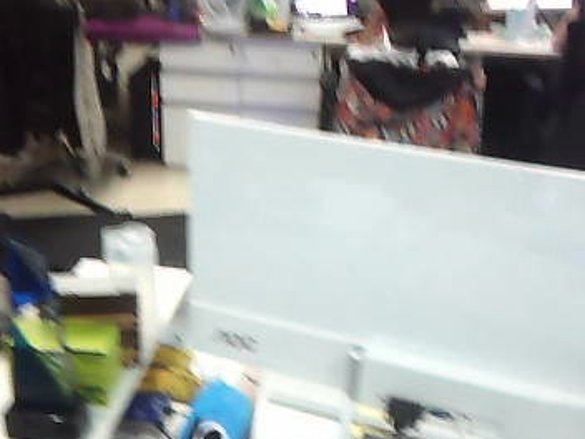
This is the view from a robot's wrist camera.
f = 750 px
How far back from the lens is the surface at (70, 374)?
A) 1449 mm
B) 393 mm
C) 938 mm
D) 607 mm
C

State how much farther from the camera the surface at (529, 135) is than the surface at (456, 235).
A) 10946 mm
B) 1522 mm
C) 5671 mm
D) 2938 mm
D

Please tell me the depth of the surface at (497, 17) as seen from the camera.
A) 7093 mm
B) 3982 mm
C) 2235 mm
B

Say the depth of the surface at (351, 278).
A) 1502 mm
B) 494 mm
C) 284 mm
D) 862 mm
D

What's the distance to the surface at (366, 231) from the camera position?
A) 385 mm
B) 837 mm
B

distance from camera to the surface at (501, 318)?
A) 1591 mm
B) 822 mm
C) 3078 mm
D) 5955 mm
B

